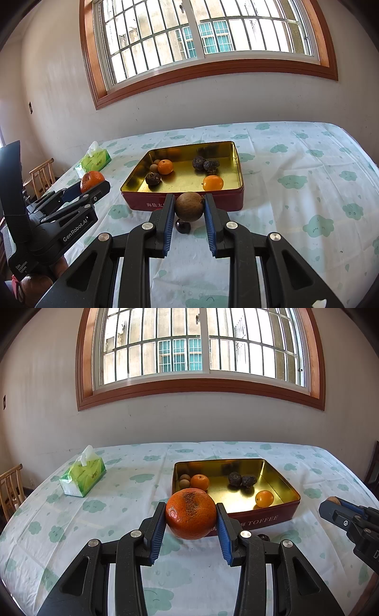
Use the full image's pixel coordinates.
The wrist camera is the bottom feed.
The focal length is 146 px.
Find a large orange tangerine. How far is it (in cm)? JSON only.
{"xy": [190, 513], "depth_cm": 10.0}
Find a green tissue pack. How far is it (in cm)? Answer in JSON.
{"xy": [83, 476], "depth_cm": 30.7}
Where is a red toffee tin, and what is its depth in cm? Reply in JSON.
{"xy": [262, 520], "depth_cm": 21.5}
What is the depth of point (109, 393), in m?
0.618
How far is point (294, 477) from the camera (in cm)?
35.9
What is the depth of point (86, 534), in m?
0.209
